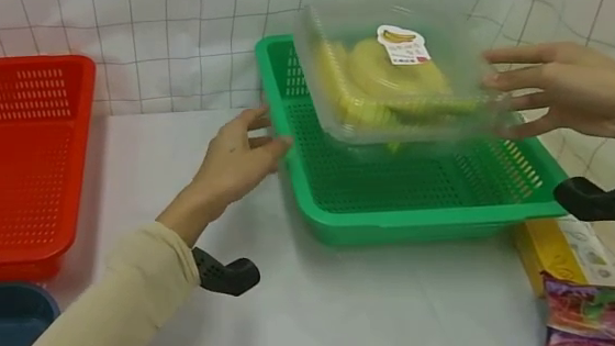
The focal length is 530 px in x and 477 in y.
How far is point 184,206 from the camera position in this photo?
423 mm

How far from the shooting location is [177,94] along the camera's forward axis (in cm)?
72.3

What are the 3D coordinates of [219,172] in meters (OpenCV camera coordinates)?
(-0.073, 0.000, 0.444)

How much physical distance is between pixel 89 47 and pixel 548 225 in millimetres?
577

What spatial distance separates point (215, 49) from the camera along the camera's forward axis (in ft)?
2.298

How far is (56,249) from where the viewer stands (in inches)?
17.25

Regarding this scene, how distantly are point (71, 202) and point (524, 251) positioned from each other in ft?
1.561

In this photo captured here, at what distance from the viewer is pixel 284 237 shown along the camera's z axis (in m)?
0.611

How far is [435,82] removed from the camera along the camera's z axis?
583 mm

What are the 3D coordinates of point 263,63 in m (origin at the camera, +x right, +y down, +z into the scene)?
(-0.055, -0.157, 0.679)

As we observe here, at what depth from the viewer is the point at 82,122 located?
56.3 cm

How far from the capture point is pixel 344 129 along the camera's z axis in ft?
1.663

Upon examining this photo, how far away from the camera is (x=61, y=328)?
1.133ft

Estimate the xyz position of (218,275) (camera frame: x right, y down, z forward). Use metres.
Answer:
(-0.070, 0.090, 0.419)
